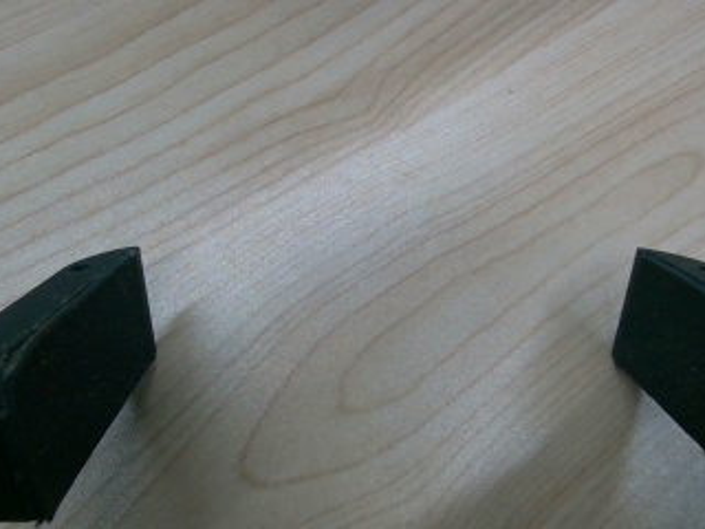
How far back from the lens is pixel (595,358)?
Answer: 9.7 cm
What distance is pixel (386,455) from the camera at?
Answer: 8.9 cm
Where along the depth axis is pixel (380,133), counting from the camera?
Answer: 11.8 cm
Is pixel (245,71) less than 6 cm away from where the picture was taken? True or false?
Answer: false
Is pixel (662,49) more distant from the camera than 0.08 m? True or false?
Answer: true
